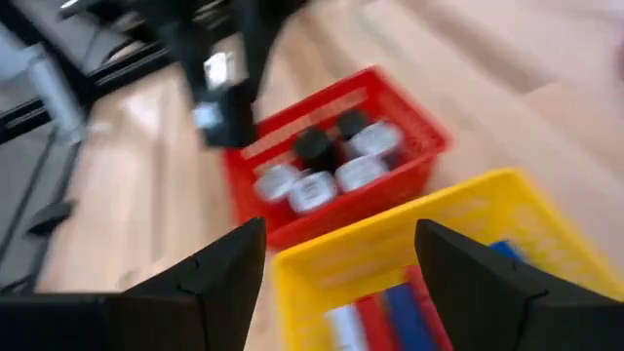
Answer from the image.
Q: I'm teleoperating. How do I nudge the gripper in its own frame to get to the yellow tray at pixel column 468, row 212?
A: 8.4cm right, then 3.2cm down, then 7.9cm forward
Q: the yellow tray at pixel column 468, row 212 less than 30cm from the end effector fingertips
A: Yes
